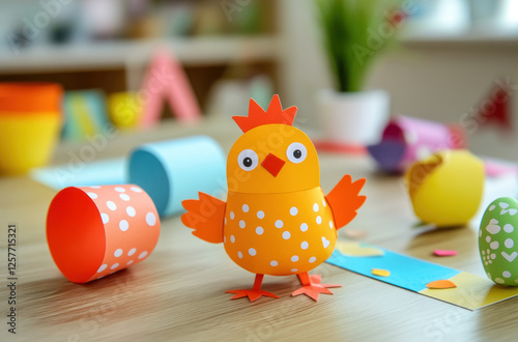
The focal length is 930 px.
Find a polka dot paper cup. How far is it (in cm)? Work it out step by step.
Pixel: (101, 230)
Edges: (49, 245), (157, 214)
Size in pixels = sqrt((157 - 49)^2 + (245 - 214)^2) = 112 px
Real size: about 7.5 cm
Depth = focal length * real size / size in pixels = 930 * 7.5 / 112 = 62.3 cm
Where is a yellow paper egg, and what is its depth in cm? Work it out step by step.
Pixel: (447, 188)
Edges: (416, 215), (478, 158)
Size in pixels = sqrt((478 - 416)^2 + (215 - 158)^2) = 84 px
Real size: about 6.3 cm
Depth = focal length * real size / size in pixels = 930 * 6.3 / 84 = 69.8 cm
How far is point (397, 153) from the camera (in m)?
0.878
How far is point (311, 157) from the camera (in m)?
0.584
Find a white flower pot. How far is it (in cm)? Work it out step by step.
Pixel: (353, 116)
Edges: (319, 117), (389, 115)
Size in pixels = sqrt((389 - 319)^2 + (117 - 115)^2) = 70 px
Real size: about 7.7 cm
Depth = focal length * real size / size in pixels = 930 * 7.7 / 70 = 102.3 cm
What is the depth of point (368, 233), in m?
0.703
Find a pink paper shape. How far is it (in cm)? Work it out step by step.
Pixel: (413, 141)
Edges: (370, 151), (462, 130)
Size in pixels = sqrt((462 - 370)^2 + (151 - 130)^2) = 94 px
Real size: about 8.9 cm
Depth = focal length * real size / size in pixels = 930 * 8.9 / 94 = 88.1 cm
